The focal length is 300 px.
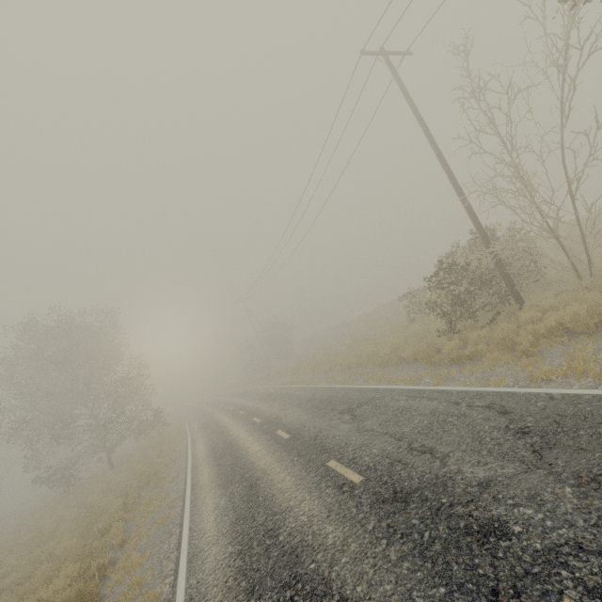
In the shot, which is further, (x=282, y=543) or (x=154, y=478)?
(x=154, y=478)

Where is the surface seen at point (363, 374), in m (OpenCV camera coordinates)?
(3.01, 3.56, 14.49)

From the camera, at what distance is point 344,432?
8.36 meters

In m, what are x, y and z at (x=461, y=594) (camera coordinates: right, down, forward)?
(1.61, 2.95, 3.03)

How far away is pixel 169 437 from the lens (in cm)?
2745

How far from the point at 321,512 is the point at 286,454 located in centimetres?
363

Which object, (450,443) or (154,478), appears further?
(154,478)

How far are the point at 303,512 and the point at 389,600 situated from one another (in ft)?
8.82

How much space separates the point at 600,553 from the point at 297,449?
7.06 meters

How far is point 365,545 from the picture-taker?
423cm

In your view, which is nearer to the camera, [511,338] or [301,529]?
[301,529]

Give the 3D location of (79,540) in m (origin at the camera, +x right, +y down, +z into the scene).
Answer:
(-8.56, 9.25, 11.62)

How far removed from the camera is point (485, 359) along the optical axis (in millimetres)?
8797

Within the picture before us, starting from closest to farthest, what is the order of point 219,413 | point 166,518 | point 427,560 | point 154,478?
point 427,560
point 166,518
point 154,478
point 219,413

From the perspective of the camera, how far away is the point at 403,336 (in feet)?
56.3

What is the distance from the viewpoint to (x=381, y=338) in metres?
19.4

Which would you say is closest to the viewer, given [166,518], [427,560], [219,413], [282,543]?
[427,560]

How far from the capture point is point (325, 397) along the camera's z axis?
13.1 meters

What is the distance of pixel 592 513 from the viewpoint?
3141 millimetres

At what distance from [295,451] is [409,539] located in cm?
522

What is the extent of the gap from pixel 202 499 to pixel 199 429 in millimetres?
14861

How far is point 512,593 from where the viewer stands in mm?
2814
